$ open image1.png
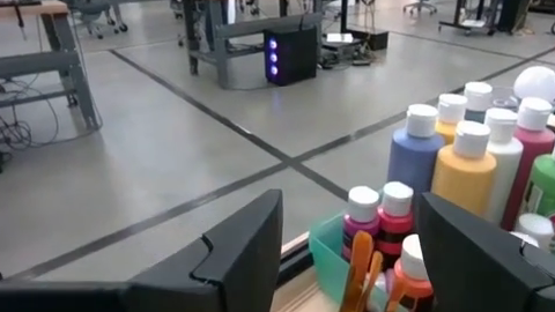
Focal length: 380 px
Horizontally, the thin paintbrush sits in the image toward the right.
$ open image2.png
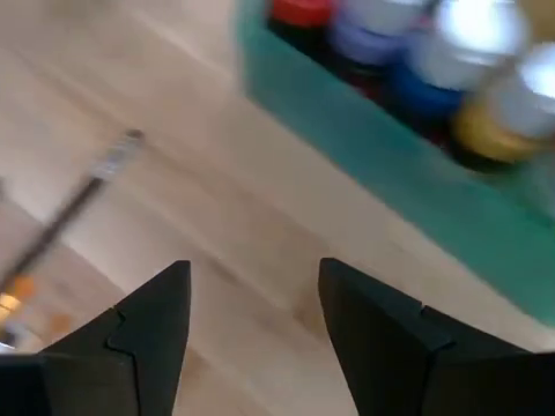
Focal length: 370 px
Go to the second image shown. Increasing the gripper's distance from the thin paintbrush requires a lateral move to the right.
